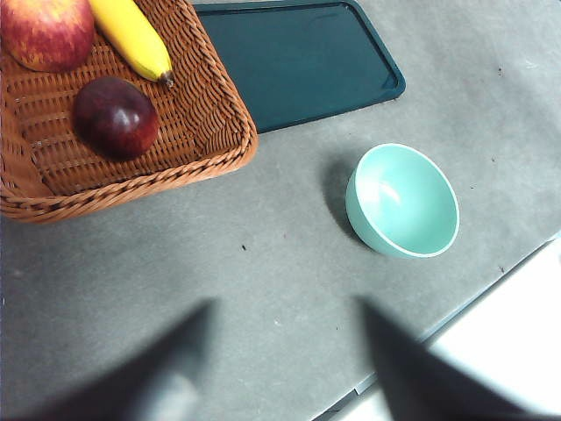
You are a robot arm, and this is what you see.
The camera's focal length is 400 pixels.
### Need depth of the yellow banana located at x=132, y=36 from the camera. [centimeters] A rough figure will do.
34 cm

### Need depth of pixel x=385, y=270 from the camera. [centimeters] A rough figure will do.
41 cm

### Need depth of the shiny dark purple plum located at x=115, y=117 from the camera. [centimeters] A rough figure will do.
29 cm

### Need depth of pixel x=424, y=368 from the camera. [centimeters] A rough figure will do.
8 cm

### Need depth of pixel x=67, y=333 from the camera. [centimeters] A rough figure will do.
28 cm

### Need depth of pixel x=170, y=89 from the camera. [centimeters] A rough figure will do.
38 cm

